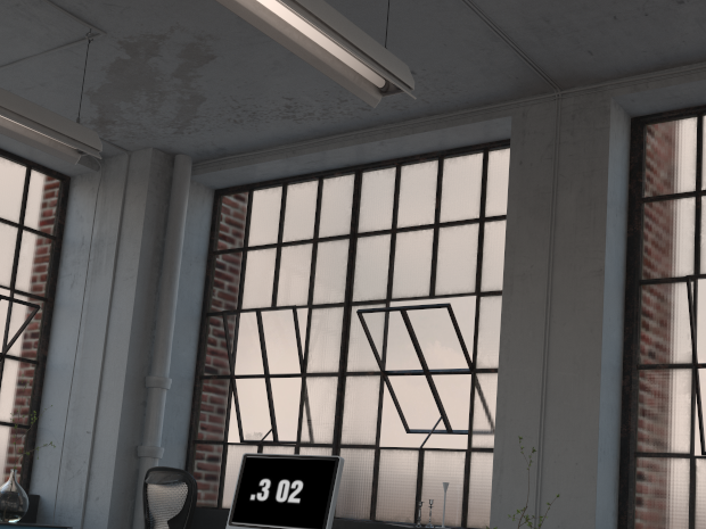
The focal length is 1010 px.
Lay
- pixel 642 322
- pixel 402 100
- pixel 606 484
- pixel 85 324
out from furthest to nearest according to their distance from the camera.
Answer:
1. pixel 85 324
2. pixel 402 100
3. pixel 642 322
4. pixel 606 484

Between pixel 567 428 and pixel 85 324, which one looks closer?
pixel 567 428

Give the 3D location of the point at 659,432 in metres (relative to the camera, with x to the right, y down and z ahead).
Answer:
(1.54, 0.85, 5.07)

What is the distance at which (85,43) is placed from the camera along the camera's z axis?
5413mm

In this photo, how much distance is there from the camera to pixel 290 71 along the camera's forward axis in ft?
18.2

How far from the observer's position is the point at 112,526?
6.23m

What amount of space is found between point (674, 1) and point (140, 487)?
13.7ft

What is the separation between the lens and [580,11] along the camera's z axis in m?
4.74

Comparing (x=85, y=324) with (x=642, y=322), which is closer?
(x=642, y=322)

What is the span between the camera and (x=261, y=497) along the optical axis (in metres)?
5.53

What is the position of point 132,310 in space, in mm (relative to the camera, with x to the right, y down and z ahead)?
(-1441, 298, 6556)

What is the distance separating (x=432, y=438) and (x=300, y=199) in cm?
2955

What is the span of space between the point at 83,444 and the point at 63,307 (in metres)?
1.02

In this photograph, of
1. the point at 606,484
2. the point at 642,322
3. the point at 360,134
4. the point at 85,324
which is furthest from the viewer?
the point at 85,324

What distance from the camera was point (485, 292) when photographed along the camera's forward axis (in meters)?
5.84

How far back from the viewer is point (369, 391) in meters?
6.14

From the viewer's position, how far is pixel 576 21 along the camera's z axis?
4.83 meters

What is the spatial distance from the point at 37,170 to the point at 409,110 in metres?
2.78

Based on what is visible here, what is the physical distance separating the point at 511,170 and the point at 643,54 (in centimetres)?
91

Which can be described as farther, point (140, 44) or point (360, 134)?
point (360, 134)

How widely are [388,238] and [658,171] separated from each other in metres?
1.69

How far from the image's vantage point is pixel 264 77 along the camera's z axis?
5.66 m

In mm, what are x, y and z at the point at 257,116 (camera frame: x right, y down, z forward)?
(-578, -892, 6194)
